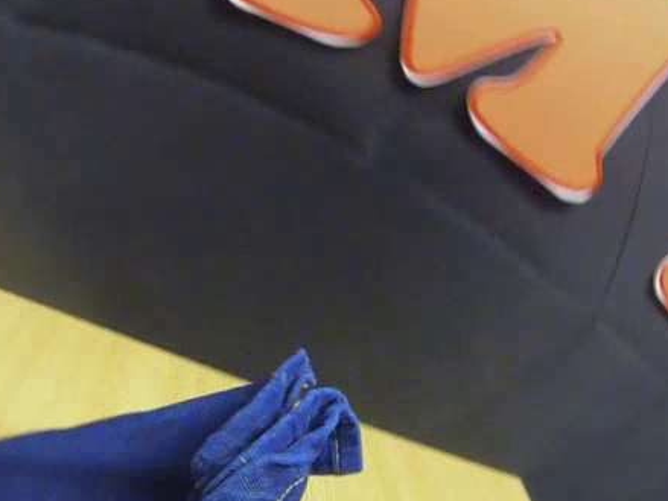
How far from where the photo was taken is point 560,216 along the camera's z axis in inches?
17.44

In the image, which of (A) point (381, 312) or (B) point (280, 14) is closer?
(B) point (280, 14)

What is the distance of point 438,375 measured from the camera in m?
0.544

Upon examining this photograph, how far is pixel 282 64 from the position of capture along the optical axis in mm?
359

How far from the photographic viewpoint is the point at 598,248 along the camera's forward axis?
1.517 feet

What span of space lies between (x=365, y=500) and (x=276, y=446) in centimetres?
39.7

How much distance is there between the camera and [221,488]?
0.105 metres

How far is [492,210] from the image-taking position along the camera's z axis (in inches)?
17.20

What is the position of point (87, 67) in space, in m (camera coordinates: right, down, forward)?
(-0.186, -0.186, 0.342)

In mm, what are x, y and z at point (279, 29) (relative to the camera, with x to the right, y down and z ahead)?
(-32, -198, 343)

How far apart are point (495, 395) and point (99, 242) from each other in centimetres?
50.0

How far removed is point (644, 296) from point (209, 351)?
0.515 m

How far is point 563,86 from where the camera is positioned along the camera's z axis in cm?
37.0

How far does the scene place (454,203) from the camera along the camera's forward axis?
0.431m

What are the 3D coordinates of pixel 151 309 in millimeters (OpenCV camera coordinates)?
(-189, 65, 477)

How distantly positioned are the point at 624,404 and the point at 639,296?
0.715 feet

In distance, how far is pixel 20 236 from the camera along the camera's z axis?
0.419 meters

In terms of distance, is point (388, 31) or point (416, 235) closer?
point (388, 31)

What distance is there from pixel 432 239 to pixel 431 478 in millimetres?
336

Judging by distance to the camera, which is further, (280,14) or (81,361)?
(81,361)

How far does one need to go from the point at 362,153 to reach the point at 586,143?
0.208 m
